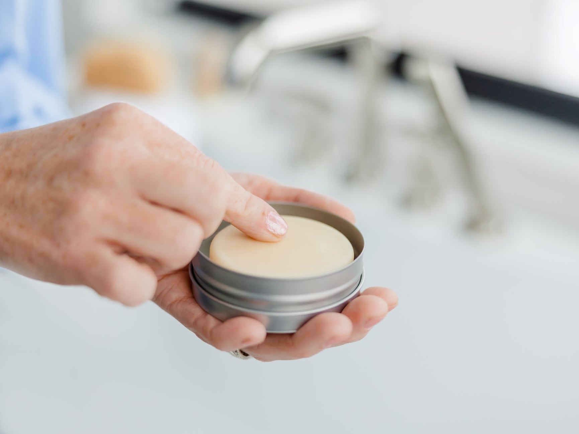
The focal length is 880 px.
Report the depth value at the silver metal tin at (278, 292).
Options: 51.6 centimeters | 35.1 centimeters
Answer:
35.1 centimeters
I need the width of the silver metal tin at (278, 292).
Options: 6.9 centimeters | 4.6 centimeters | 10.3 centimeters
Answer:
6.9 centimeters
